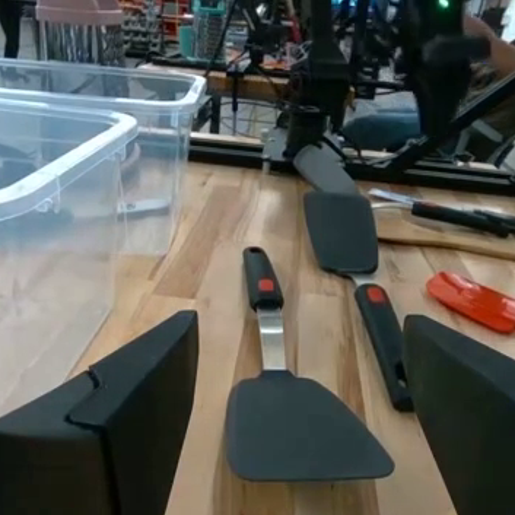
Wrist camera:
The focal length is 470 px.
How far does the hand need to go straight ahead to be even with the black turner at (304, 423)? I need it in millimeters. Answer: 114 mm
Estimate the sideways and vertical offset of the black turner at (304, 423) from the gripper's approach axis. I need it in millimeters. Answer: 11 mm right and 114 mm down
